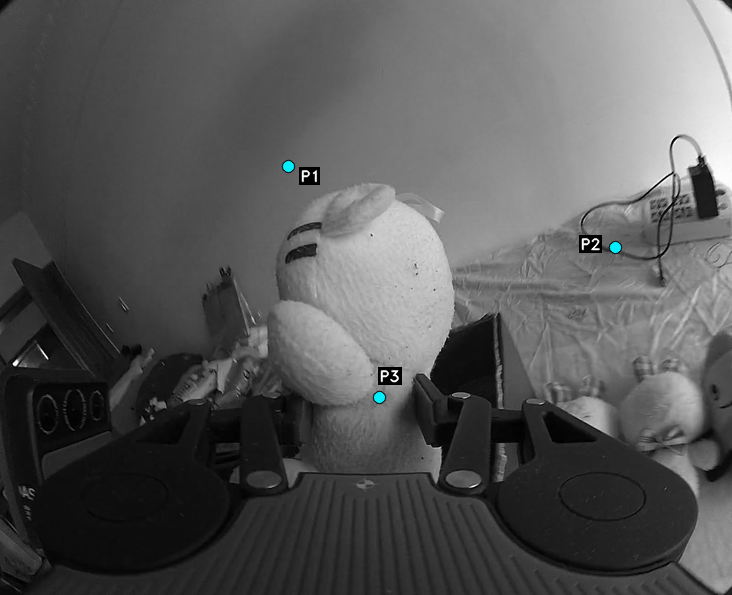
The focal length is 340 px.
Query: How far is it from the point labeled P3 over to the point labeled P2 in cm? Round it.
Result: 49 centimeters
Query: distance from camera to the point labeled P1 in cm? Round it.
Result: 70 centimeters
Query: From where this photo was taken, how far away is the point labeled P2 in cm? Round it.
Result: 41 centimeters
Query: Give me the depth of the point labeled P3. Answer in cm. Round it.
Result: 12 centimeters
